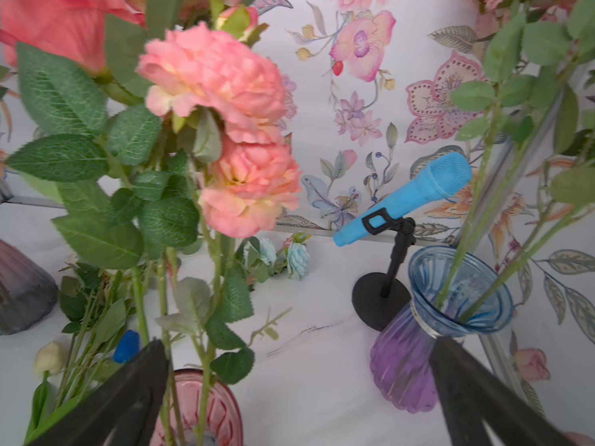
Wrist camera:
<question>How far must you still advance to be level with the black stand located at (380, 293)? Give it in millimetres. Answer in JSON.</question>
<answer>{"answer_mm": 319}</answer>
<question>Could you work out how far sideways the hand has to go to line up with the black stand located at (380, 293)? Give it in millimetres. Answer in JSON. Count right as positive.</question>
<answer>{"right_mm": 150}</answer>
